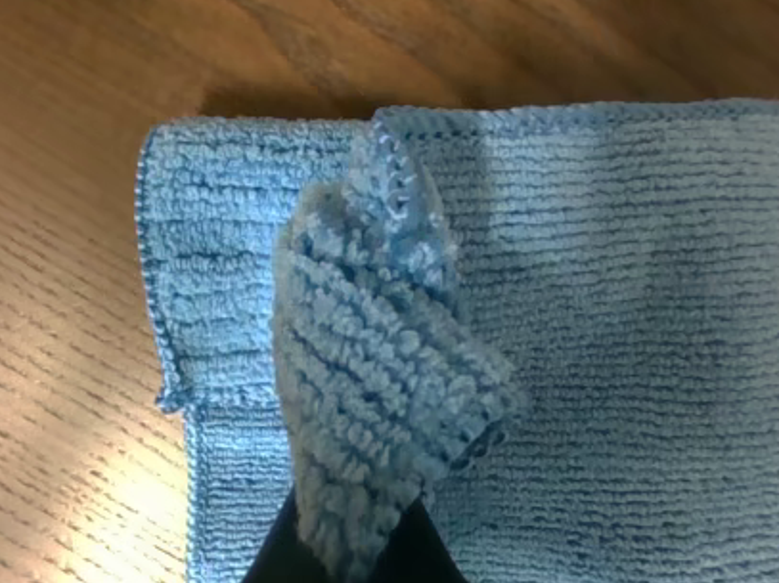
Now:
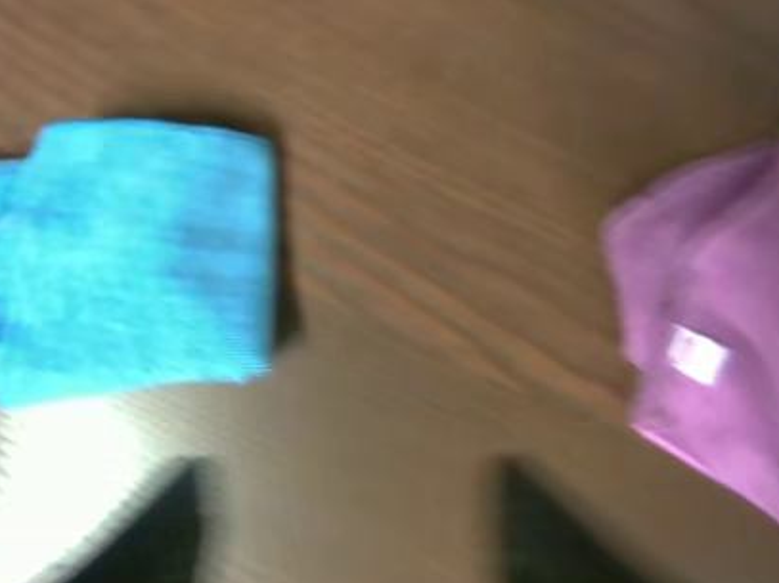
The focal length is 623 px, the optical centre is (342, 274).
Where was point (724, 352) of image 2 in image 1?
out of view
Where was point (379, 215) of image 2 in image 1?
out of view
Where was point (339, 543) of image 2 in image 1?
out of view
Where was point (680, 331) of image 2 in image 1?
out of view
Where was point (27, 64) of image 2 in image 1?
out of view
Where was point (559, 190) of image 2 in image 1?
out of view
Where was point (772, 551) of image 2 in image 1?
out of view
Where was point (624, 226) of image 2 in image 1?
out of view
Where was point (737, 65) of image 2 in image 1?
out of view
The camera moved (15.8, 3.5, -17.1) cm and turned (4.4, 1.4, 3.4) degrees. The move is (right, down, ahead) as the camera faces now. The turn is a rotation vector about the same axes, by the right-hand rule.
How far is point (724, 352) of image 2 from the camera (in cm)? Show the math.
Match in image 1: out of view, so can't triangulate
Depth by eye ~ 31.1 cm
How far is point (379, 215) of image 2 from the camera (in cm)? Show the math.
Match in image 1: out of view, so can't triangulate
Depth by eye ~ 33.0 cm
